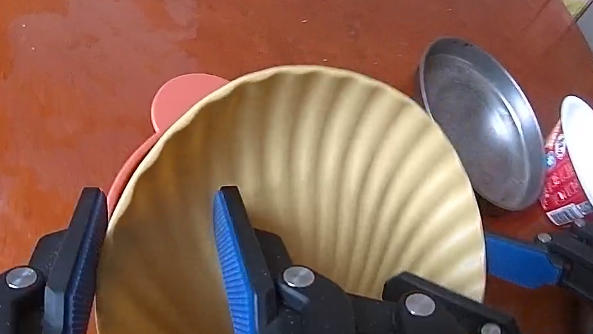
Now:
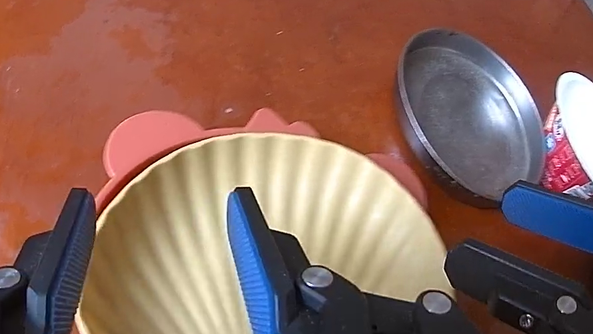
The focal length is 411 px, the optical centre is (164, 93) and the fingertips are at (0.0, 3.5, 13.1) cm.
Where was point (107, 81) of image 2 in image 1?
[127, 48]
